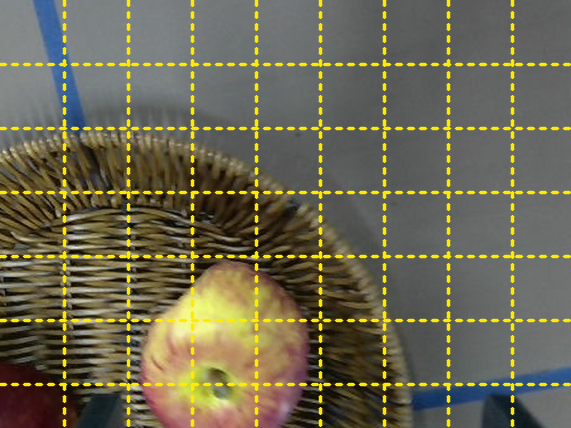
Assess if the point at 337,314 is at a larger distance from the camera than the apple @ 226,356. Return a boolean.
True

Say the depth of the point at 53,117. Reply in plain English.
The distance from the camera to the point at 53,117 is 268 millimeters.

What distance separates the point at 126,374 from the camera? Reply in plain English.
Measured from the camera, the point at 126,374 is 284 millimeters away.

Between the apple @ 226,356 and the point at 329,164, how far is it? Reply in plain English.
The estimated distance from the apple @ 226,356 to the point at 329,164 is 107 millimeters.

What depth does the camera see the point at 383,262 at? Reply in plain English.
The estimated depth of the point at 383,262 from the camera is 284 millimeters.

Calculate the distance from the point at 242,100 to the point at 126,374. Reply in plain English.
The segment joining the point at 242,100 and the point at 126,374 has a length of 145 millimeters.

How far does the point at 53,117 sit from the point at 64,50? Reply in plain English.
Straight-line distance, the point at 64,50 to the point at 53,117: 31 millimeters.

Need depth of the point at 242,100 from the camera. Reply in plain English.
In camera coordinates, the point at 242,100 has a depth of 269 millimeters.

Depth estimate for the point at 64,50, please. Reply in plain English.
The camera sees the point at 64,50 at a depth of 263 millimeters.

